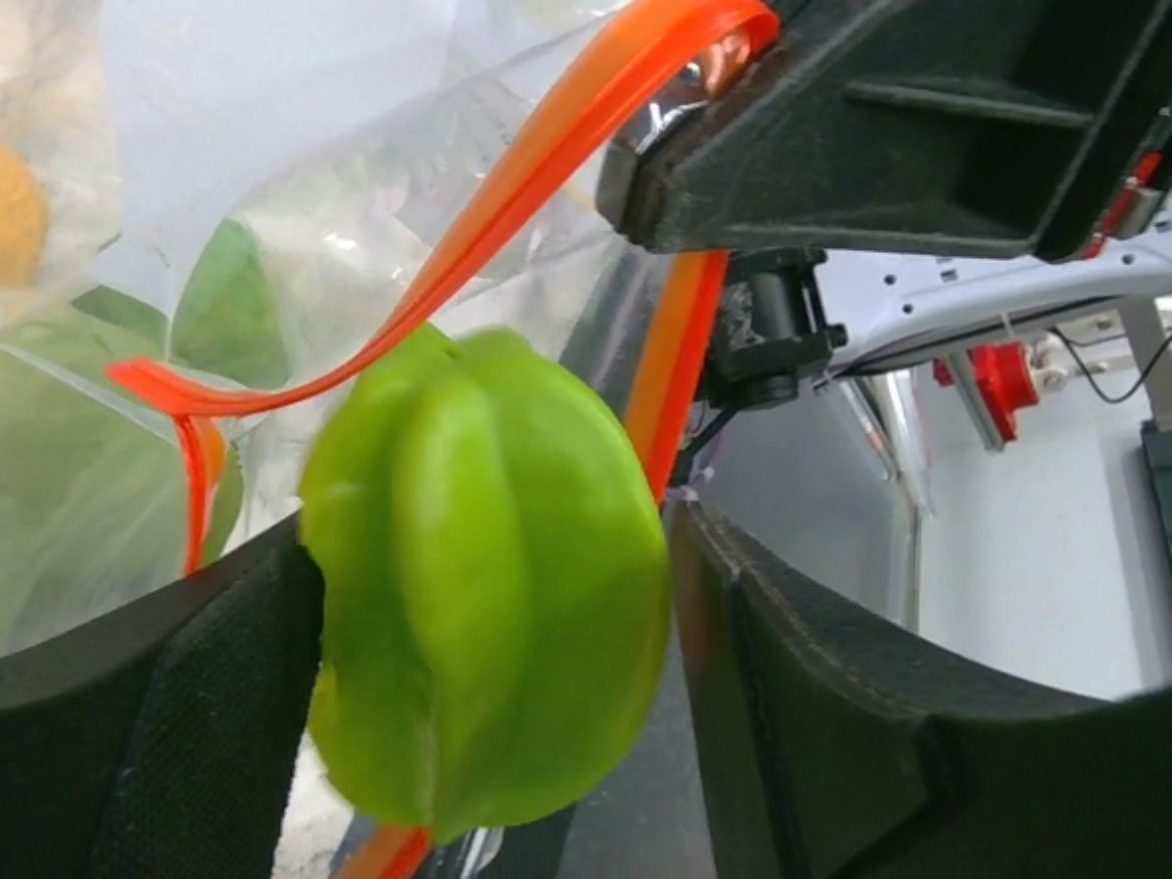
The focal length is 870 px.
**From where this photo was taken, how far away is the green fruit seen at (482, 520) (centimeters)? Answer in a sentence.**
The estimated depth of the green fruit seen at (482, 520) from the camera is 12.1 centimeters.

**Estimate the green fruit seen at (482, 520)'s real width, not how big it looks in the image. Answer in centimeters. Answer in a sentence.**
A grasp on the green fruit seen at (482, 520) requires a jaw opening of about 5.1 centimeters.

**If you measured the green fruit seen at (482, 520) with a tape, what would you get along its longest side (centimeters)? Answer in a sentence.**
The longest visible dimension of the green fruit seen at (482, 520) is 7.7 centimeters.

